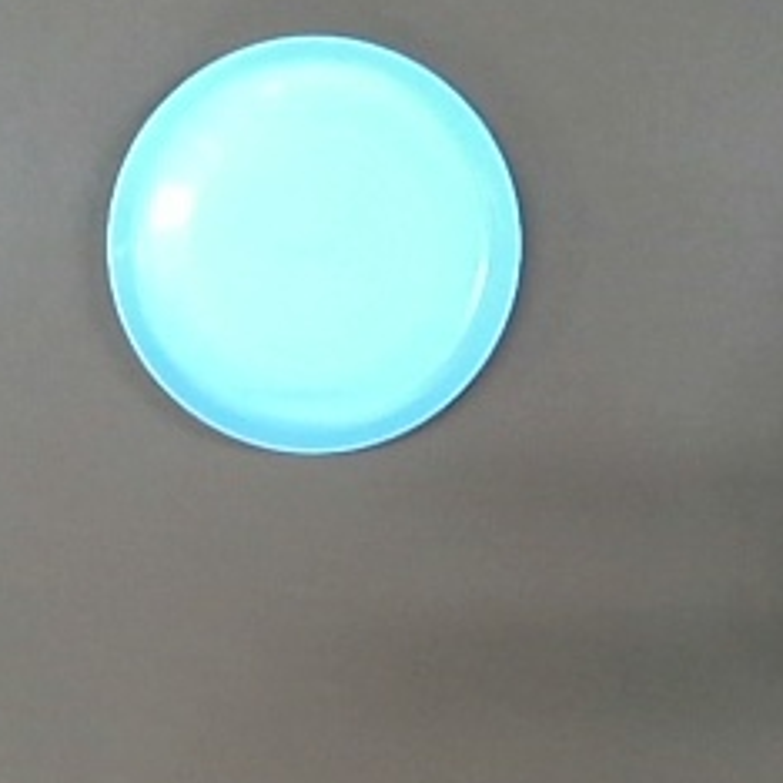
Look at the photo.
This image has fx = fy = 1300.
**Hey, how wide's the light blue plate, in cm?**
18.8 cm

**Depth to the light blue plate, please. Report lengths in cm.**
59.5 cm

